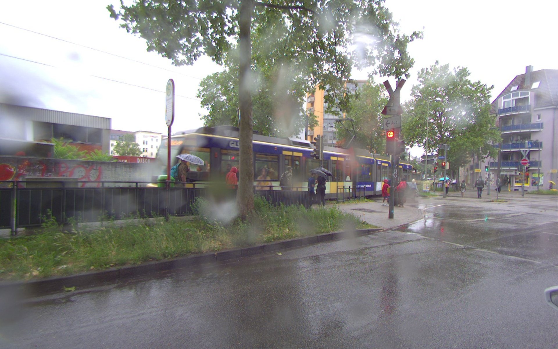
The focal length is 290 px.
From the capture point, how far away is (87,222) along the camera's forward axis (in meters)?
6.28

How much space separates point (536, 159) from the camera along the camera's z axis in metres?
42.6

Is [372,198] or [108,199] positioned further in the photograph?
[372,198]

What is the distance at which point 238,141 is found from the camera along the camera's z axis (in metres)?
7.08

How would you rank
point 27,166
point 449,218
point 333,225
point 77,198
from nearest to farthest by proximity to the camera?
point 77,198, point 333,225, point 449,218, point 27,166

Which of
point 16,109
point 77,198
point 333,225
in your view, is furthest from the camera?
point 16,109

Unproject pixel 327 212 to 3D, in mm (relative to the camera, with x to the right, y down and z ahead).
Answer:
(1431, 1075, 8851)

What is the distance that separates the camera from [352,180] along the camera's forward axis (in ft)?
62.7

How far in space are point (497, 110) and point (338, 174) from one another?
144ft

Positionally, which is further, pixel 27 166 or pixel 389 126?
pixel 27 166

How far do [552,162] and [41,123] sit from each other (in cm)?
5973

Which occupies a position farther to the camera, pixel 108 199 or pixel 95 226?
pixel 108 199

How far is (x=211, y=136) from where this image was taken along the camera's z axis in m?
11.0

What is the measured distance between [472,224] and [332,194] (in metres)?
9.01

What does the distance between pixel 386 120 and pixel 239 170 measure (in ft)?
21.3

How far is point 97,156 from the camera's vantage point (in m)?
16.4

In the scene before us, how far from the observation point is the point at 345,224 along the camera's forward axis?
27.0 ft

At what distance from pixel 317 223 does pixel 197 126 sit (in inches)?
238

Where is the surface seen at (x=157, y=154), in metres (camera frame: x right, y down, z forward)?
(-4.27, -0.72, 9.88)

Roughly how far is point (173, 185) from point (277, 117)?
19329mm

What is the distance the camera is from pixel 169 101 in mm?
7181

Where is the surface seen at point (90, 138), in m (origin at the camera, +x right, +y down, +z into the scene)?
(-15.59, -3.00, 23.38)

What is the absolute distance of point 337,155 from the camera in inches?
699
